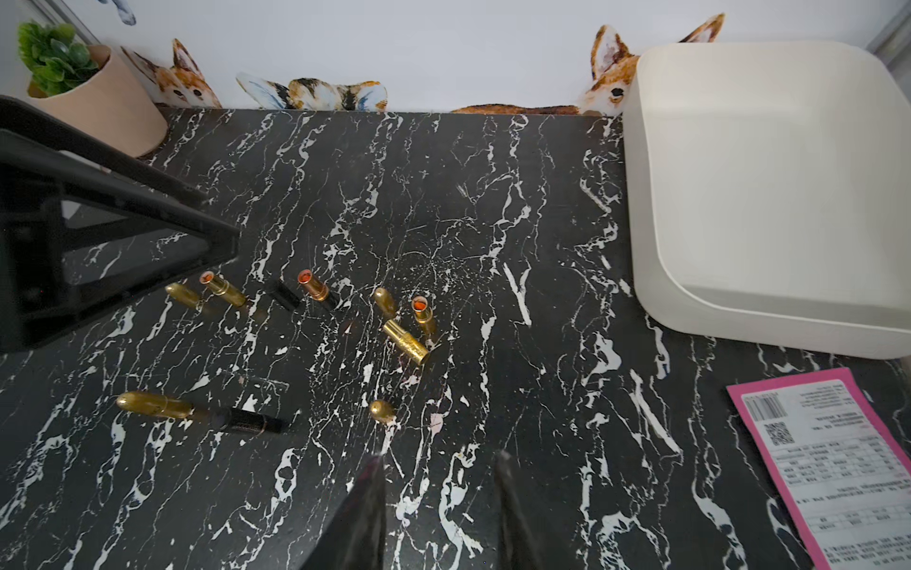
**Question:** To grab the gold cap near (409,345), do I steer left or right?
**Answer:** left

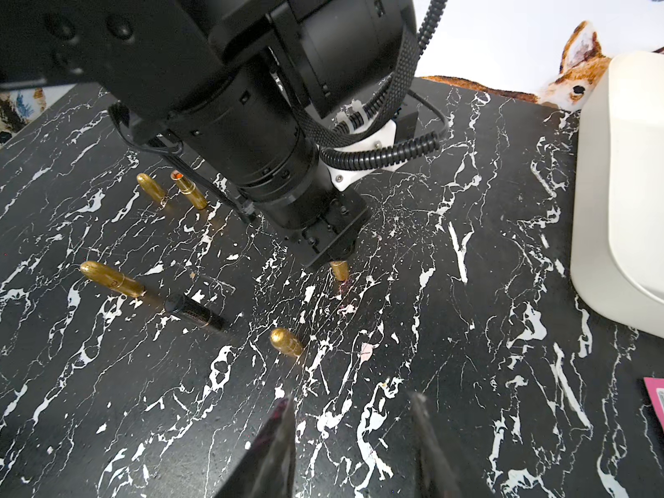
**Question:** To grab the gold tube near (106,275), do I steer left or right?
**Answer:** left

